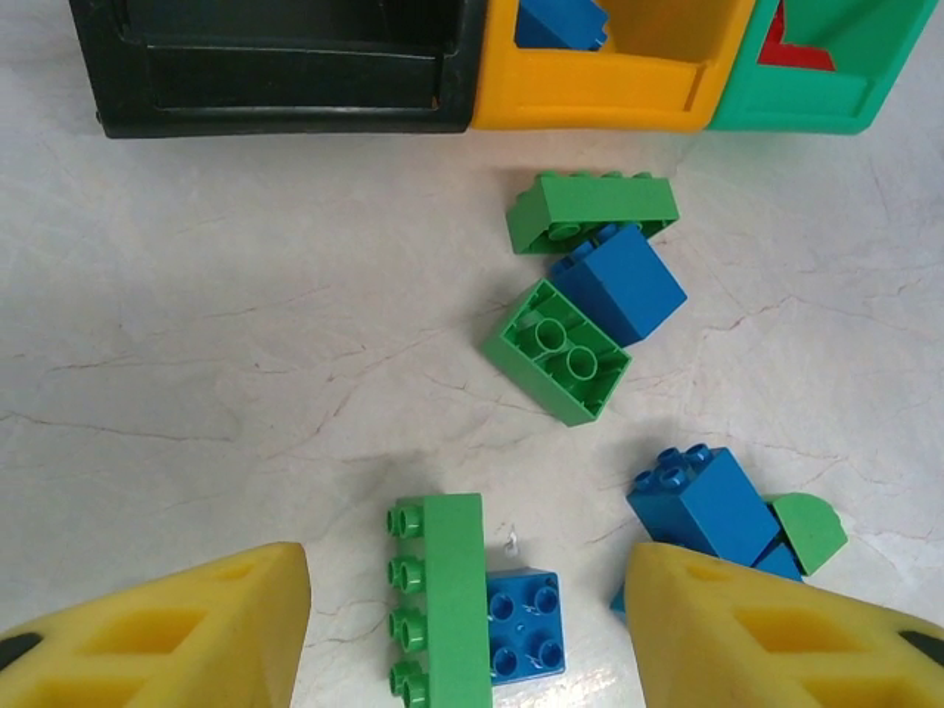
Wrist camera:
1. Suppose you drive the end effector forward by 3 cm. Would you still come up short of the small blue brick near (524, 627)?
Yep.
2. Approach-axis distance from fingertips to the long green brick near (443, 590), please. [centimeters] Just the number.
5.3
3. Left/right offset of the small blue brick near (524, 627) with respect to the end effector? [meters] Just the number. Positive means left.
-0.019
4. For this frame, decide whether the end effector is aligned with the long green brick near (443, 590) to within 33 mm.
Nope.
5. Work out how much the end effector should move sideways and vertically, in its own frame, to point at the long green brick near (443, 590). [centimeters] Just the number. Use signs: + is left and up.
(0.7, -6.3)
